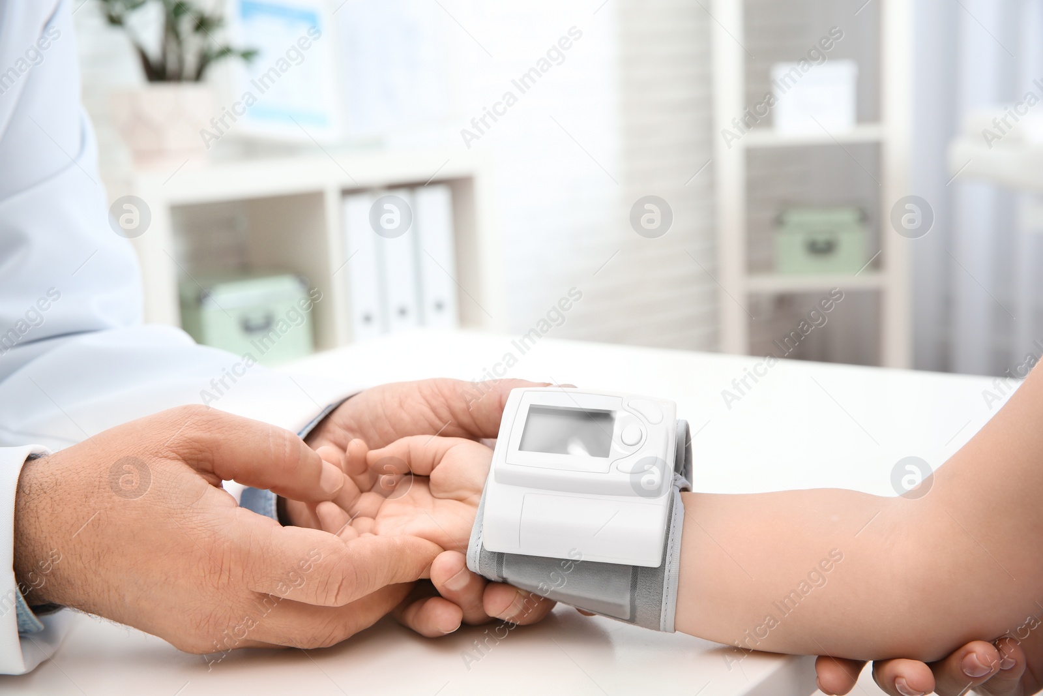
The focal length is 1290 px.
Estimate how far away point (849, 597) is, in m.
0.463
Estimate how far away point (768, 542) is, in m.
0.481
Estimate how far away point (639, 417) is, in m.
0.489
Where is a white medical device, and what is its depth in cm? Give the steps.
Pixel: (585, 500)
Edges: (571, 389), (602, 612)
Size in the image = √((602 - 571)² + (612 - 389)²) = 225 px
Actual size ≈ 8.3 cm
Depth = focal length × actual size / size in the image = 1290 × 8.3 / 225 = 47.6 cm
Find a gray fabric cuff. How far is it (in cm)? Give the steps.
Pixel: (592, 576)
Edges: (467, 565), (676, 580)
Size in the image = √((676 - 467)² + (580 - 565)²) = 210 px
Actual size ≈ 7.6 cm
Depth = focal length × actual size / size in the image = 1290 × 7.6 / 210 = 46.7 cm
